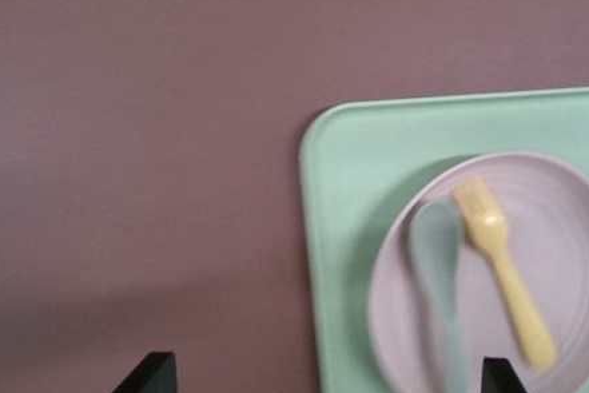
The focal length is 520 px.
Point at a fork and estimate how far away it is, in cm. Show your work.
Location: (486, 223)
Opposite edges: (466, 181), (551, 365)
Size in pixels = sqrt((551 - 466)^2 + (365 - 181)^2) = 203 px
True size: about 14.9 cm
Distance = focal length * true size / size in pixels = 520 * 14.9 / 203 = 38.2 cm
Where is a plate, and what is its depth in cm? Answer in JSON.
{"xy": [566, 243], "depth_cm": 37.8}
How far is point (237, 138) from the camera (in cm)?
32.2
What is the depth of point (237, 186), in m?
0.324
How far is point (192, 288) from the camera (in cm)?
32.3
